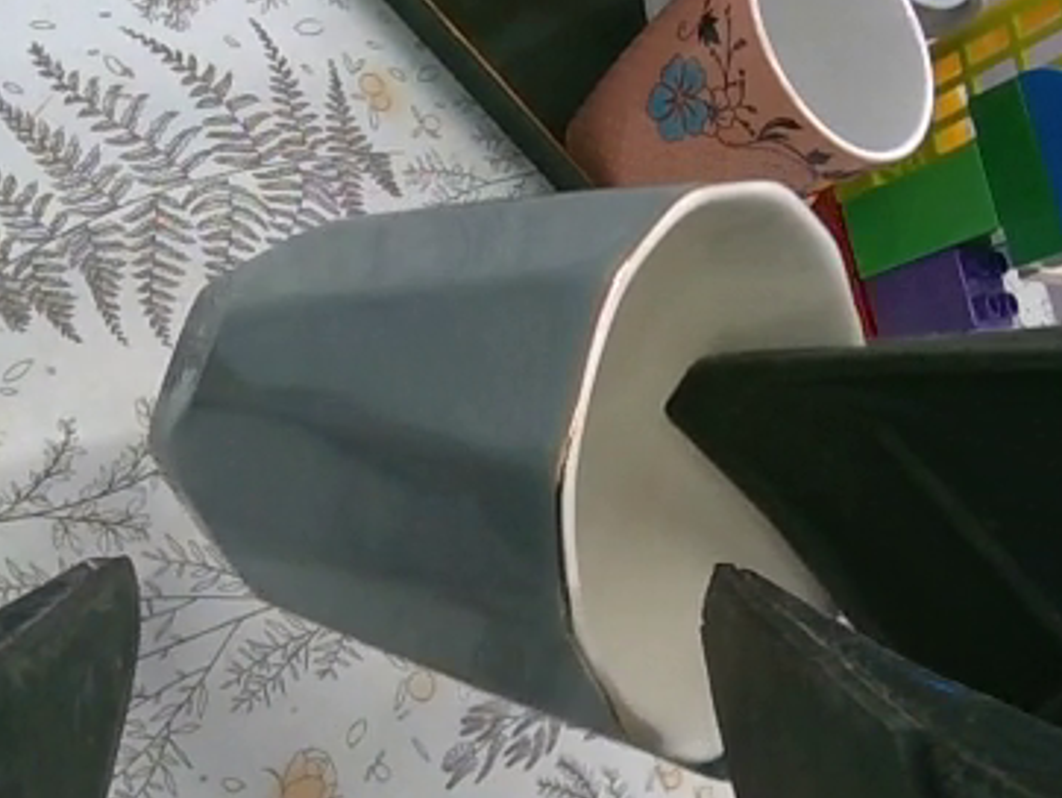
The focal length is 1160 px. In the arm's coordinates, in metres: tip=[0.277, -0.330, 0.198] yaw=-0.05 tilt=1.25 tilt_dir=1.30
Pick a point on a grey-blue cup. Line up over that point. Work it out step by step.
Grey-blue cup: pixel (412, 429)
Going straight down, the gripper lands at: (48, 699)
Offset right in the picture: about -0.002 m
Offset up in the picture: about 0.022 m
Picture right, in the arm's axes = (cos(yaw), sin(yaw)) = (cos(-0.05), sin(-0.05)) = (0.999, -0.050)
Picture up, in the arm's axes = (-sin(yaw), cos(yaw)) = (0.050, 0.999)
Move = offset right * picture right + offset up * picture up = -0.002 * (0.999, -0.050) + 0.022 * (0.050, 0.999) = (-0.001, 0.022) m
New position = tip + move = (0.277, -0.330) + (-0.001, 0.022) = (0.276, -0.308) m
Length of the move = sqrt((-0.001)^2 + 0.022^2) = 0.022 m
Lined up before moving (within 0.02 m)? 0.022 >= 0.02, so no
